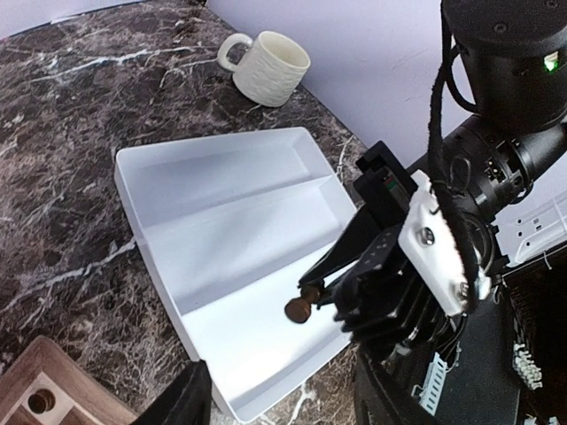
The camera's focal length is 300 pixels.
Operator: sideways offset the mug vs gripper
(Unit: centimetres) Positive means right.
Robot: -1.0
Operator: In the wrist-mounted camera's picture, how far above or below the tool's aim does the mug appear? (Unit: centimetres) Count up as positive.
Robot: +11.6
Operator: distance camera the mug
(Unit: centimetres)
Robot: 39.8
